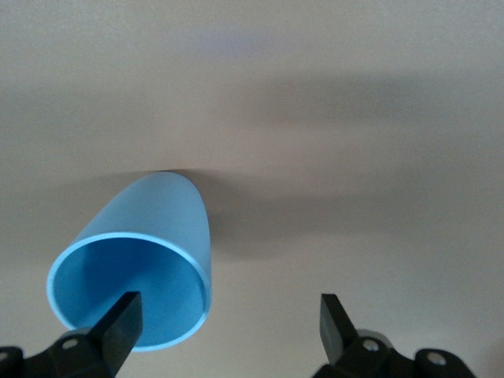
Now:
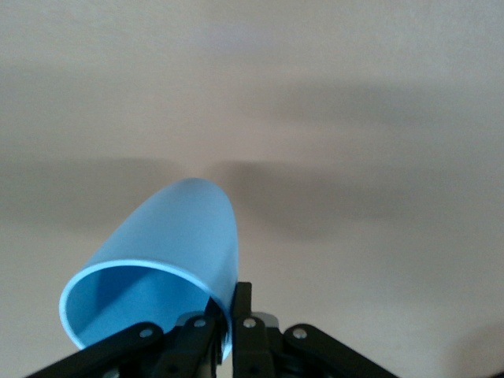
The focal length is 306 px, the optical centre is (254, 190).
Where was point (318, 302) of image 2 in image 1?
[312, 312]
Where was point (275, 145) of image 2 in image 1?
[233, 115]
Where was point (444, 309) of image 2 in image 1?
[469, 312]
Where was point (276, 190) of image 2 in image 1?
[243, 175]
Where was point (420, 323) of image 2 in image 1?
[441, 329]
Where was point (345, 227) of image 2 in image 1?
[336, 218]
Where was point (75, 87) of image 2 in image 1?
out of view
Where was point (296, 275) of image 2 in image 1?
[281, 281]
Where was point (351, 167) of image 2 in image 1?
[336, 138]
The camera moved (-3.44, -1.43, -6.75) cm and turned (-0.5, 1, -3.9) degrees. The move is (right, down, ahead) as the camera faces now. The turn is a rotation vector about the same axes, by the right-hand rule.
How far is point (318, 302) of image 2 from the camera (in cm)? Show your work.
In image 1: (312, 312)
Lens distortion: small
With the camera's turn undone = (312, 312) rotated by (0.5, -1, 3.9) degrees = (298, 312)
Shift in x = 298 - 318 = -20 px
Pixels from centre = 298 - 254 = 44 px
Depth = (focal length * move right - pixels from centre * move ahead) / shift = (306 * (-3.44) - 44 * (-6.75)) / (-20) = (-1052.64 - (-297)) / (-20) = -755.64 / (-20) = 37.8 cm
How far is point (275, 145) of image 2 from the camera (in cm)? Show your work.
In image 1: (233, 115)
Lens distortion: small
With the camera's turn undone = (233, 115) rotated by (0.5, -1, 3.9) degrees = (233, 111)
Shift in x = 233 - 275 = -42 px
Pixels from centre = 233 - 254 = -21 px
Depth = (focal length * move right - pixels from centre * move ahead) / shift = (306 * (-3.44) - (-21) * (-6.75)) / (-42) = (-1052.64 - 141.75) / (-42) = -1194.39 / (-42) = 28.4 cm
